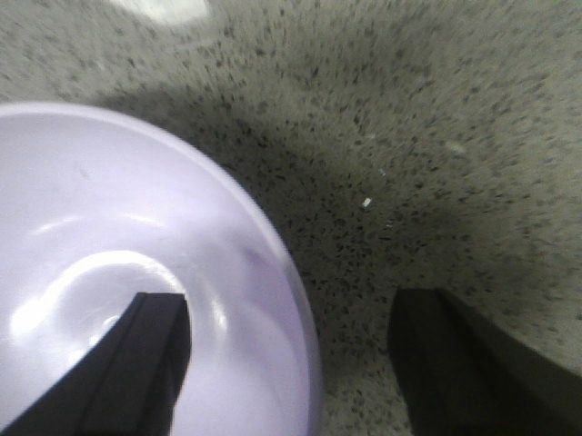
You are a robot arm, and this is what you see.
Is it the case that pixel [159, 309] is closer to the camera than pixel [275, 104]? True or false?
true
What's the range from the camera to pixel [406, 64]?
16.6 centimeters
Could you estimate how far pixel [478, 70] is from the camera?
16.5 centimeters
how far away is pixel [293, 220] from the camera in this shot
16.3 centimeters
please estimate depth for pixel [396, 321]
10.8 centimeters
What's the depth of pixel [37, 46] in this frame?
16.4 centimeters
